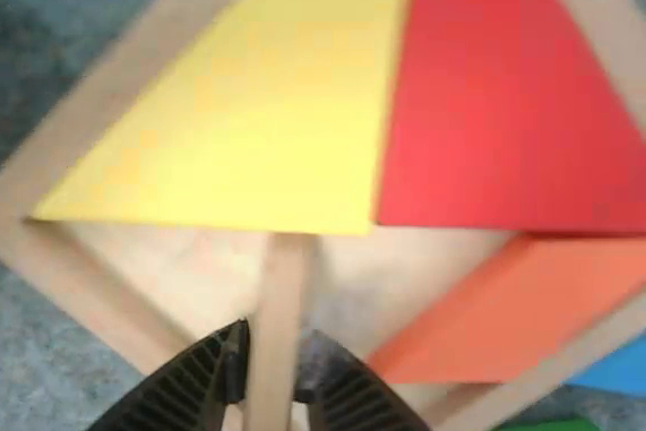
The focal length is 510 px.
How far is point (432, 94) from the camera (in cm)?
9.6
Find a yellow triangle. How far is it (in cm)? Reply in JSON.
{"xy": [263, 121], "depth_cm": 9.7}
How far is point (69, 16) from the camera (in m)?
0.099
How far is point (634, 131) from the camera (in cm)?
9.8
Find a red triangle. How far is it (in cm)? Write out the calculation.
Position in the image: (488, 111)
Edges: (393, 102), (628, 112)
Size in pixels = sqrt((628 - 393)**2 + (112 - 102)**2) = 235 px
True size ~ 4.4 cm
Depth = focal length * true size / size in pixels = 510 * 4.4 / 235 = 9.5 cm
